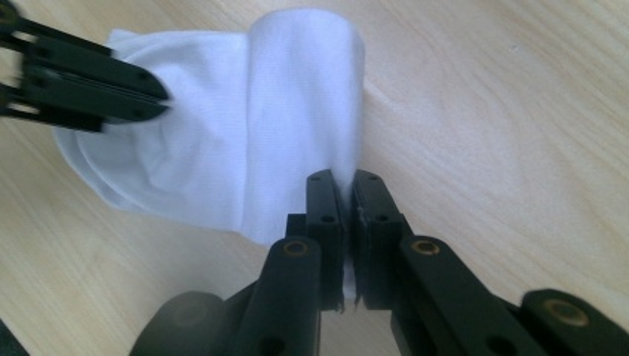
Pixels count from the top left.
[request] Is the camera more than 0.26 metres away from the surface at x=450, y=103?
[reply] no
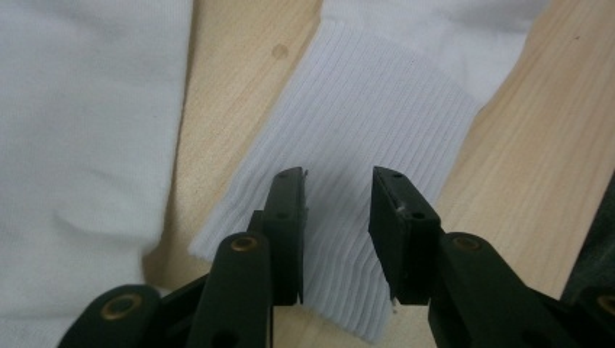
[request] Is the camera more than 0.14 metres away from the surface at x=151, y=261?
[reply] no
